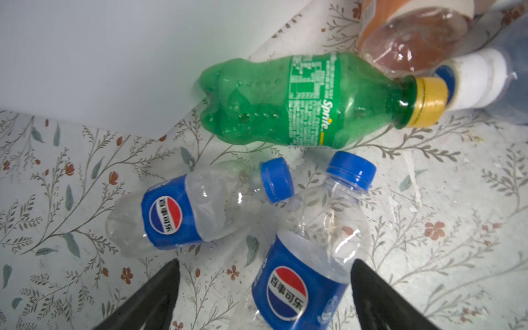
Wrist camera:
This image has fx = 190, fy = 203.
How big is the sideways gap from the hand to the blue-labelled bottle near [294, 288], and which way in cm? A rough figure will do. right 2 cm
vertical distance from gripper axis to the blue-labelled bottle near [294, 288] (tool frame) in cm? A rough figure will do. down 2 cm
